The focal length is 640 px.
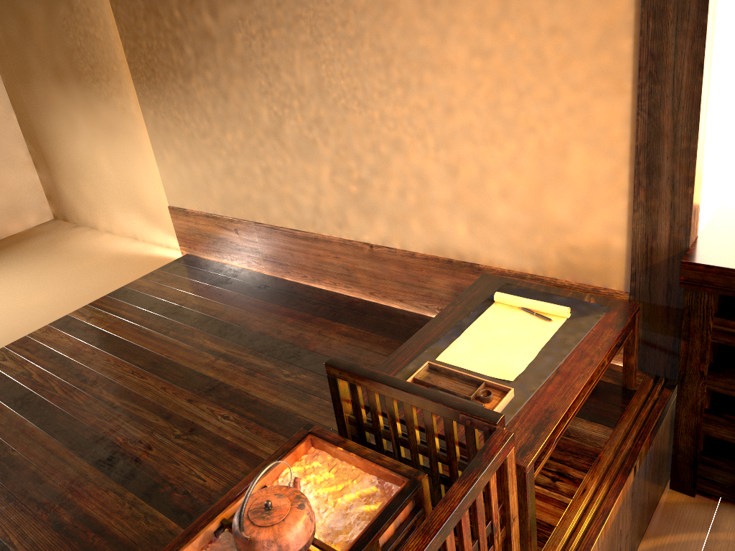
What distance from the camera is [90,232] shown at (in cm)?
478

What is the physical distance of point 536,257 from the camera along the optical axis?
2.47 meters

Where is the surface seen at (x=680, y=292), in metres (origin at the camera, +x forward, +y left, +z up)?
(2.15, -1.06, -0.12)

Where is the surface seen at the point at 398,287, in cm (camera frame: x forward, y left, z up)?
(300, -14, -14)

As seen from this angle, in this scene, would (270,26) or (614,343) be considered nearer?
(614,343)

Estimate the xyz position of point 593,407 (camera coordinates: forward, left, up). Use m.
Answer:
(2.23, -0.79, -0.53)

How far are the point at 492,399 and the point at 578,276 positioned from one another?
0.80m

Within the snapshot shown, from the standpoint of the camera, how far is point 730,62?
2.27 meters

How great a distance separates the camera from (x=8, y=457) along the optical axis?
7.99 feet

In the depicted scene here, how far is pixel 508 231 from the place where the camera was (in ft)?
8.20

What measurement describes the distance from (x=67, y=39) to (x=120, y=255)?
1.41m

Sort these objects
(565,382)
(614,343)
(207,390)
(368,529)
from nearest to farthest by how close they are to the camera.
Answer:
(368,529) < (565,382) < (614,343) < (207,390)

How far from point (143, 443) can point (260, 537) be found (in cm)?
114

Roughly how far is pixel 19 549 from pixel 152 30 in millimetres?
2508

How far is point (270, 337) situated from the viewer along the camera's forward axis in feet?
9.74

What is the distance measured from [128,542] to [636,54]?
2170 mm

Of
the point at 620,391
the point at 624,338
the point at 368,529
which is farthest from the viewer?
the point at 620,391

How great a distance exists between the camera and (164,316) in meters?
3.31

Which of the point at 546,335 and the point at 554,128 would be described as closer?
the point at 546,335

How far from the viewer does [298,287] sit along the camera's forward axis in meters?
3.40

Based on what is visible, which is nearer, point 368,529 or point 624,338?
point 368,529

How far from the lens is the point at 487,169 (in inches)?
96.2

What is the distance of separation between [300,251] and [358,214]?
509mm
